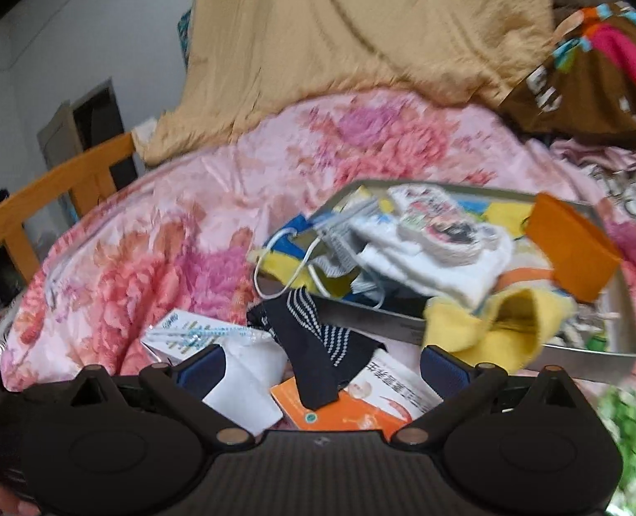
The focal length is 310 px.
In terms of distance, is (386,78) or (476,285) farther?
(386,78)

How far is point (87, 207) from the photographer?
512 millimetres

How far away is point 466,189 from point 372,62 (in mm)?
468

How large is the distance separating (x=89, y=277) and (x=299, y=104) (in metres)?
0.60

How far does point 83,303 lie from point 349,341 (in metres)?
0.27

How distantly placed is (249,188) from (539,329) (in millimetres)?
486

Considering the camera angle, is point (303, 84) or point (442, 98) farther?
point (303, 84)

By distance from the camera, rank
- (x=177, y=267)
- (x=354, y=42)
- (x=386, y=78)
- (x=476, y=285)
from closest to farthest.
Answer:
(x=476, y=285) < (x=177, y=267) < (x=386, y=78) < (x=354, y=42)

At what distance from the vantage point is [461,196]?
0.39 metres

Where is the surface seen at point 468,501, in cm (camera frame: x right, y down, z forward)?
(2.5, 4.0, 3.4)

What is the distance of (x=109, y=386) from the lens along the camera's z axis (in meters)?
0.07

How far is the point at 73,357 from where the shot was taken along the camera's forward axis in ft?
0.68

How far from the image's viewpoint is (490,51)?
0.56m

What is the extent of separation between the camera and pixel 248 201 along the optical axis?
18.87 inches

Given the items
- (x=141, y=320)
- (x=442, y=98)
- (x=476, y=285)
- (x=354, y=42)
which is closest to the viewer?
(x=476, y=285)

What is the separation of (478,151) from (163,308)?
1.798 feet

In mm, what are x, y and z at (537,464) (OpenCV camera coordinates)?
(41, 38, 36)

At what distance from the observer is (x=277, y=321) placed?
0.22 meters

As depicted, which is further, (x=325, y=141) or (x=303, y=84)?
(x=303, y=84)

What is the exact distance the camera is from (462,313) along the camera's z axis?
0.593 ft

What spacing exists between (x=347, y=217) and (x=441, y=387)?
191mm

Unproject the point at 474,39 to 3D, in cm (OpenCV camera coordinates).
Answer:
(41.7, -60.5, 59.6)

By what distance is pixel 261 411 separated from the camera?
6.48 inches
